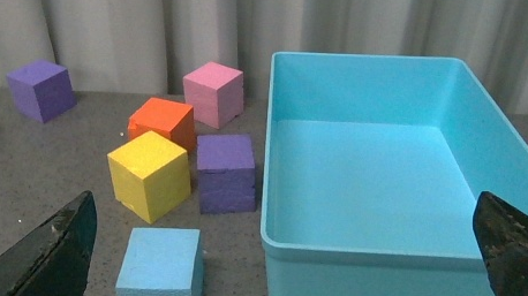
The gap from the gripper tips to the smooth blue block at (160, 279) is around 28.5 centimetres.
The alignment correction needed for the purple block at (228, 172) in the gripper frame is 1.8 centimetres to the left and 22.2 centimetres down.
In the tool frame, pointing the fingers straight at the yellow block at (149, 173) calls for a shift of 9.6 centimetres to the left and 21.5 centimetres down.
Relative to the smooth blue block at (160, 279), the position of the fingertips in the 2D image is higher.
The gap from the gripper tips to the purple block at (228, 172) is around 36.3 centimetres.
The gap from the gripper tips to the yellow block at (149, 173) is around 36.3 centimetres.
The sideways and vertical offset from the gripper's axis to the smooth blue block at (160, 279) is 6.8 centimetres to the left and 22.5 centimetres down.
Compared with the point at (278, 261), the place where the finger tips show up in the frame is higher.
